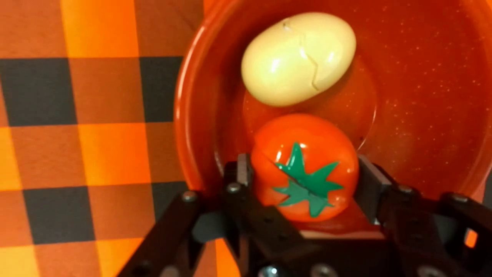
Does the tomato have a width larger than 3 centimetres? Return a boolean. true
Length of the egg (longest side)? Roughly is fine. 6 centimetres
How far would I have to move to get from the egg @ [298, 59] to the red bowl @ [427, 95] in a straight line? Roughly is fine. 8 centimetres
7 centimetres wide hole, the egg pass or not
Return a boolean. true
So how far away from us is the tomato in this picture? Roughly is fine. 14 centimetres
